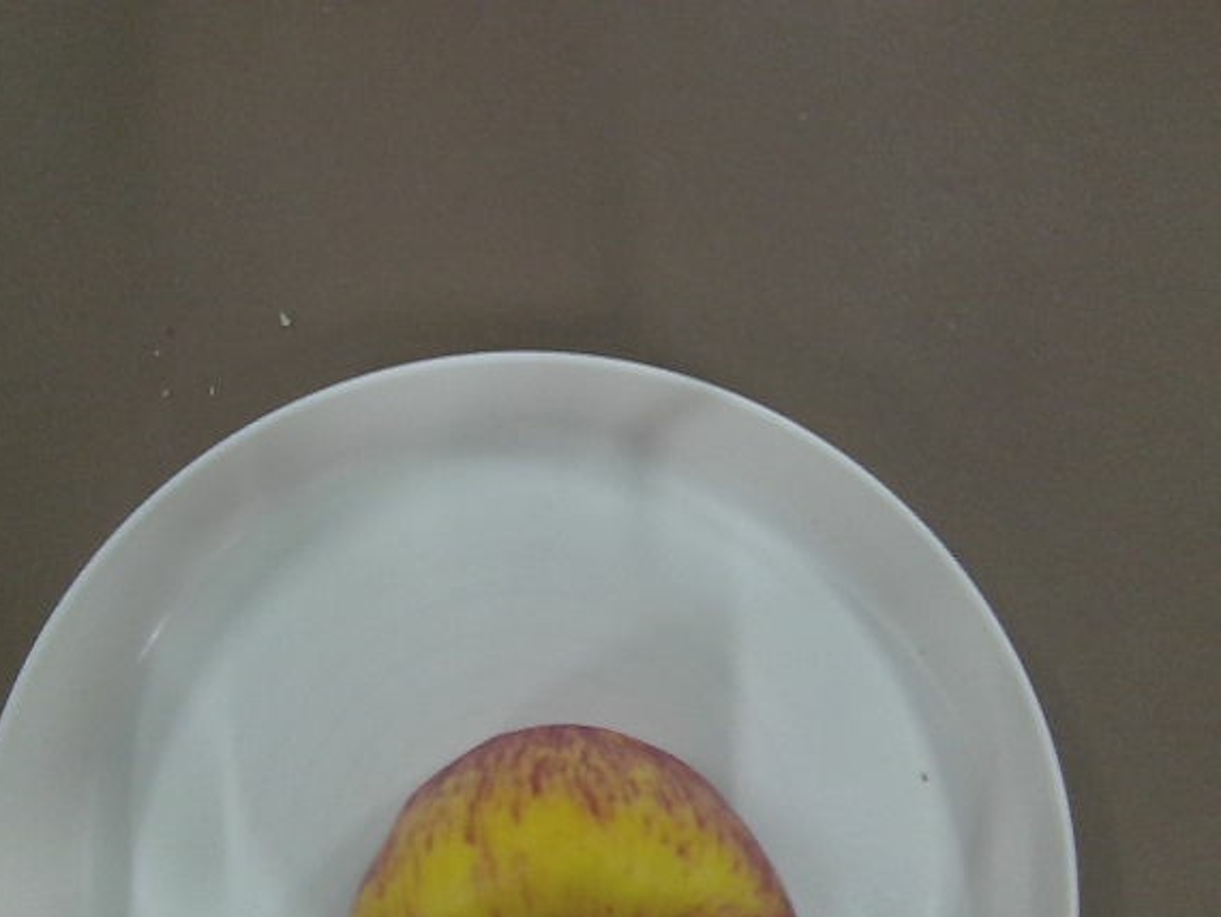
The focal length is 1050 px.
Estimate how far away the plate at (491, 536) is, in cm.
17.2
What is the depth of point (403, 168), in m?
0.194
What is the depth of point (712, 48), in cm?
19.5
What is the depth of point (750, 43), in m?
0.195
